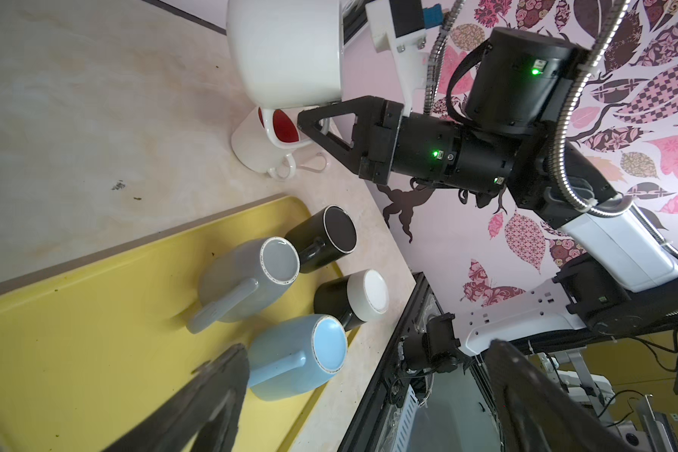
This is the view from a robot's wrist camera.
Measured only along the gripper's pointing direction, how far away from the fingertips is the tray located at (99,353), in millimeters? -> 82 millimeters.
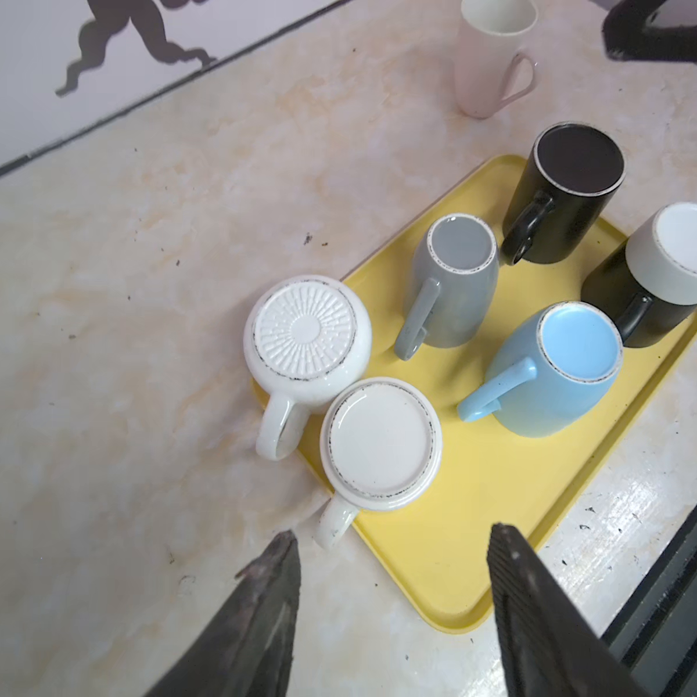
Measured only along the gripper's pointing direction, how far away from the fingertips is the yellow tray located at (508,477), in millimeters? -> 178 millimeters.
